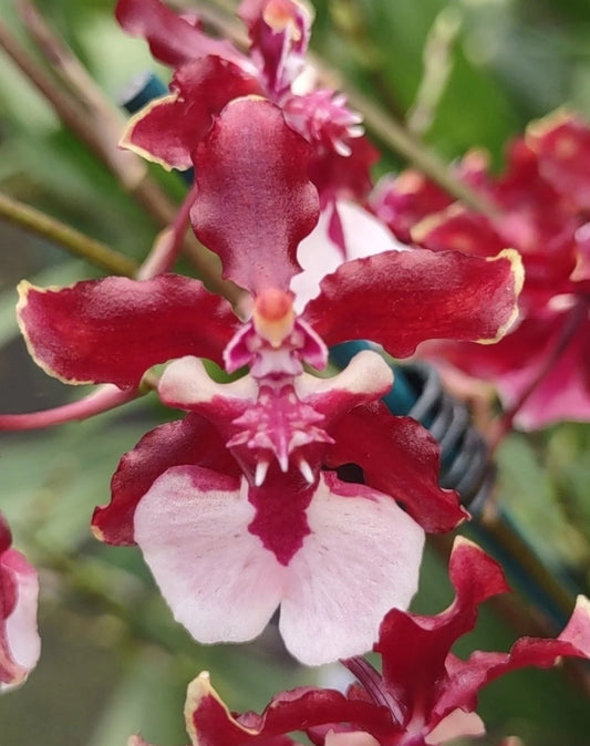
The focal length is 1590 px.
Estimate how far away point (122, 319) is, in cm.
9.9
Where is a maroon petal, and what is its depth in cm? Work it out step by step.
Position in the image: (418, 298)
Edge pixels: (306, 309), (520, 287)
Size in the image = √((520 − 306)² + (309 − 287)²) = 215 px
Actual size ≈ 1.4 cm
Depth = focal length × actual size ÷ size in the image = 1590 × 1.4 ÷ 215 = 10.4 cm
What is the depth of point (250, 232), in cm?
10.2
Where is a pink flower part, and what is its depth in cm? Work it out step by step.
Position in the image: (259, 578)
Edge pixels: (135, 538), (416, 582)
Size in the image = √((416 − 135)² + (582 − 538)²) = 284 px
Actual size ≈ 1.7 cm
Depth = focal length × actual size ÷ size in the image = 1590 × 1.7 ÷ 284 = 9.5 cm
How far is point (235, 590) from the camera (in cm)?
9.7
